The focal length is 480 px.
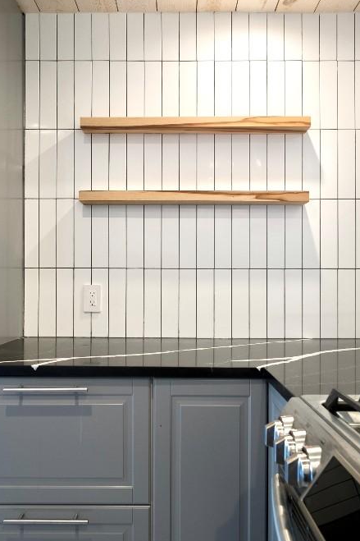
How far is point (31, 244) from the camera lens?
1993 mm

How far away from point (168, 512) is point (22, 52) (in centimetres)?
183

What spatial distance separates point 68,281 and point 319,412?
1308 mm

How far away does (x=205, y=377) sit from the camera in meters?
1.37

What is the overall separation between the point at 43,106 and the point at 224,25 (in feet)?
2.71

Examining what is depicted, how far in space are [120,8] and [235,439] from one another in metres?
1.72

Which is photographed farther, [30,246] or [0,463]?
[30,246]

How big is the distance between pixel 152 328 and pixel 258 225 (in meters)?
0.61

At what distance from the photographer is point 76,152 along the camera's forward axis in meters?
1.99

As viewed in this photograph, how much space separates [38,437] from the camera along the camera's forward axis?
138 cm

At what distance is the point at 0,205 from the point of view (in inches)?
69.7

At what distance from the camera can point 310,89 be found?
1993 millimetres

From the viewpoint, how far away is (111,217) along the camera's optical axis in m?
1.98

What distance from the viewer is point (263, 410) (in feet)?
4.51

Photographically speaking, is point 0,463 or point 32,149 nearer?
point 0,463

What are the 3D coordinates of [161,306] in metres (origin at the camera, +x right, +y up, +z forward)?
(-0.07, -0.15, 1.98)

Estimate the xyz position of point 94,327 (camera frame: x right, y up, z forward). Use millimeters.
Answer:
(-354, -238, 1982)

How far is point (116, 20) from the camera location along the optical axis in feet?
6.53

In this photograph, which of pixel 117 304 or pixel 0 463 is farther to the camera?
pixel 117 304

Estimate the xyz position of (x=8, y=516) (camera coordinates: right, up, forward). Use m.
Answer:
(-0.49, -0.71, 1.38)

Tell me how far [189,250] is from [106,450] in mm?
885
